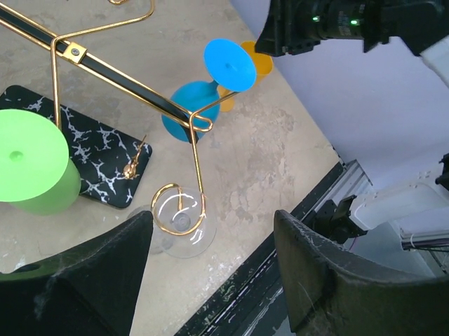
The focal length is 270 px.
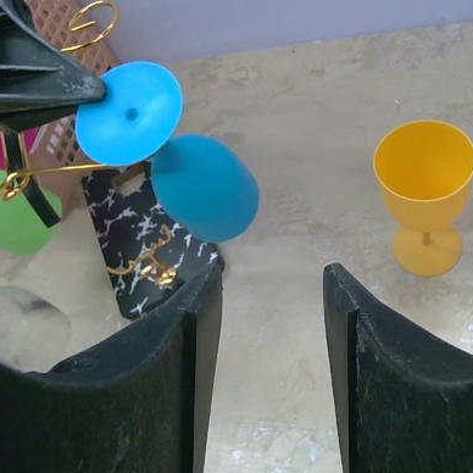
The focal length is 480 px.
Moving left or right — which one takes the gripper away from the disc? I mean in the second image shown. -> Right
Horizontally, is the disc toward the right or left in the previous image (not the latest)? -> Left
